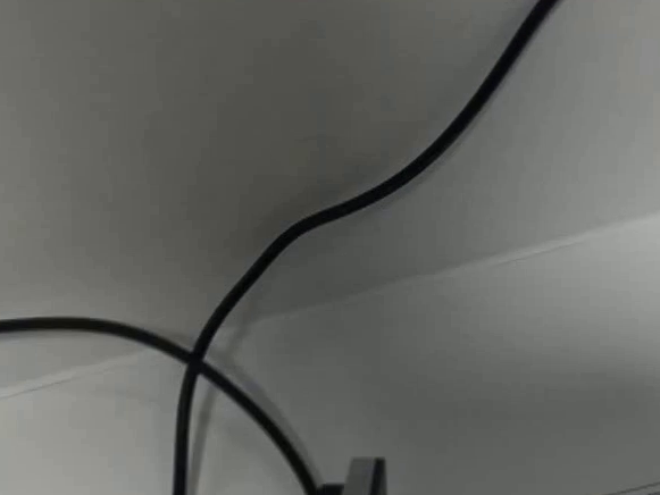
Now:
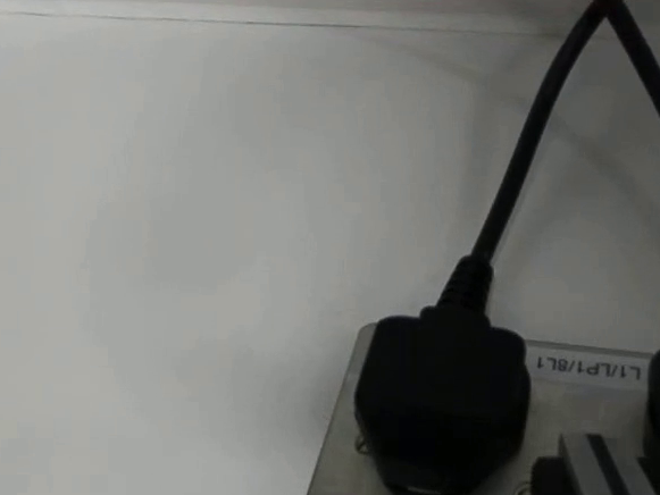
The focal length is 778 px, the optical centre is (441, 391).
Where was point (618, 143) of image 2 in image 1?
[248, 419]
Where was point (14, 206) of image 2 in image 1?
out of view
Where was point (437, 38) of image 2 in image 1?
[120, 371]
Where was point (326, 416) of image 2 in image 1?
out of view
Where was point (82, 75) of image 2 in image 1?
out of view
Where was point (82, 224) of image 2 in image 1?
out of view
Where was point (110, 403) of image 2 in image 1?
out of view
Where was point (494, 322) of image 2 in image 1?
out of view
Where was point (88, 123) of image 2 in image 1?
out of view
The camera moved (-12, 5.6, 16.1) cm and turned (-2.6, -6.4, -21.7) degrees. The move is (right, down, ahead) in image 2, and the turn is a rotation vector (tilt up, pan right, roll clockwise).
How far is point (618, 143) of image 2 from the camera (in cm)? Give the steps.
In image 1: (248, 419)
Lens distortion: small
Corrected for the turn = (248, 419) rotated by (2.6, 6.4, 21.7) degrees = (346, 328)
Parallax in x = 346 − 618 = -272 px
Pixels from centre = 346 − 441 = -95 px
Depth = (focal length × move right − pixels from centre × move ahead) / parallax = (778 × (-12) − (-95) × 16.1) / (-272) = (-9336 − (-1529.5)) / (-272) = -7806.5 / (-272) = 28.7 cm
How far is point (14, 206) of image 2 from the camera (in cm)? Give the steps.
In image 1: out of view, so can't triangulate
Estimated depth ≈ 29.8 cm
